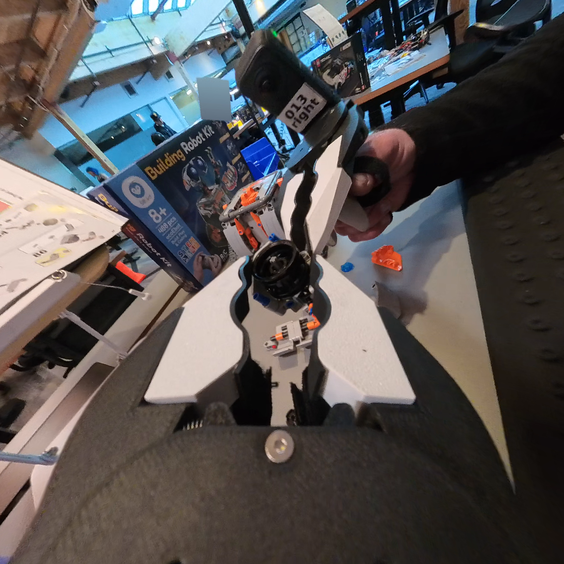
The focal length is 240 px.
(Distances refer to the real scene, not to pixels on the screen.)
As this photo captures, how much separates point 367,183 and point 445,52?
1635mm

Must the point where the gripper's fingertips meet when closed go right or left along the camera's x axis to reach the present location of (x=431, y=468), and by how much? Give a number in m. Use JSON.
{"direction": "right", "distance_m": 0.029}

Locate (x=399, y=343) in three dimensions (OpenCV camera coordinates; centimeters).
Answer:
(3.8, 2.0, 7.7)

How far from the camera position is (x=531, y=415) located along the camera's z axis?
134 mm

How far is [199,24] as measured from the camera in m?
4.965

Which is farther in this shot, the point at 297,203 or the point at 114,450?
the point at 297,203

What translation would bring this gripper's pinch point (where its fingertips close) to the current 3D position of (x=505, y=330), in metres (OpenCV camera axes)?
(0.158, 0.050, 0.016)

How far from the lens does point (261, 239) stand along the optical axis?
35.8 centimetres

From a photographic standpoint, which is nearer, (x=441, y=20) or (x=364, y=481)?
(x=364, y=481)

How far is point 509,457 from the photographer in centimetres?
13.5

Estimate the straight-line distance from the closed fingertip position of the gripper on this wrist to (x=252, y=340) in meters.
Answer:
0.184

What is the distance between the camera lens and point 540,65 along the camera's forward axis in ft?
0.742

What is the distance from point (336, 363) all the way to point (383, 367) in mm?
14

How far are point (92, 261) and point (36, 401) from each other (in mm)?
3092

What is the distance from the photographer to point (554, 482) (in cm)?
11.5

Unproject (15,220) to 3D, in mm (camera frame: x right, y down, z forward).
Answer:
(-333, -77, 296)

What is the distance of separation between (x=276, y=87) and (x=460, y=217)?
0.806 feet

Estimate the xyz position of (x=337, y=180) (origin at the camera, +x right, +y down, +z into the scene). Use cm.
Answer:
(3.8, -6.9, 16.2)

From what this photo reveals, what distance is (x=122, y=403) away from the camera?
0.061 meters

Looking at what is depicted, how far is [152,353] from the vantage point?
0.074m

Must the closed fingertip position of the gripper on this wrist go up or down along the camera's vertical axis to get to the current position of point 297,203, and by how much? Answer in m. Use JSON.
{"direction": "up", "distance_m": 0.047}

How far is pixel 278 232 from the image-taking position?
316mm

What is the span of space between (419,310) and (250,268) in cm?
18.0

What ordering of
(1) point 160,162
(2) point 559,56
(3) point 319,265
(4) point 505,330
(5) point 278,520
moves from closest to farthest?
(5) point 278,520 → (3) point 319,265 → (4) point 505,330 → (2) point 559,56 → (1) point 160,162

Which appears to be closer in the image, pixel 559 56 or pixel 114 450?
pixel 114 450

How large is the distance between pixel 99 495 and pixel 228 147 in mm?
591

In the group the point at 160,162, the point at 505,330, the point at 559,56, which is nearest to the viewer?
the point at 505,330
